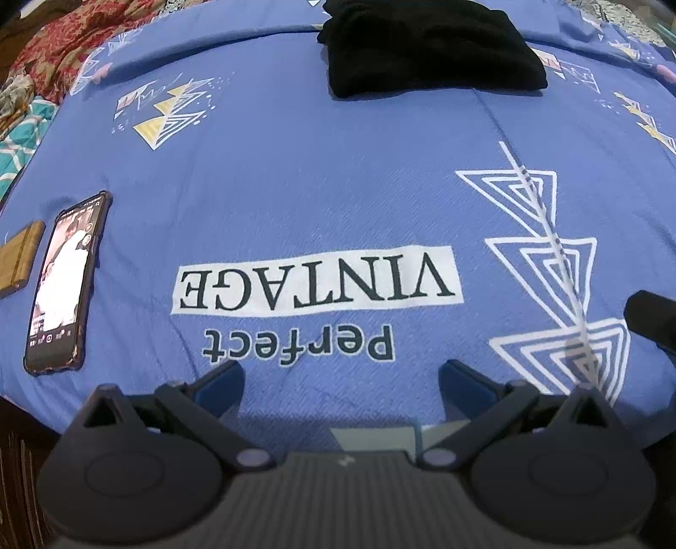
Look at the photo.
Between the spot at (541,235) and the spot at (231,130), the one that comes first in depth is the spot at (541,235).
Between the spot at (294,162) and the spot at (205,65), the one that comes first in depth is the spot at (294,162).
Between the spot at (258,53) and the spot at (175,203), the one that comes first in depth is the spot at (175,203).
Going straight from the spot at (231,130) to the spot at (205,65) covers 21 centimetres.
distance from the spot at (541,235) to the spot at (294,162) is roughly 17 centimetres
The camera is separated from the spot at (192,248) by 19 centimetres.
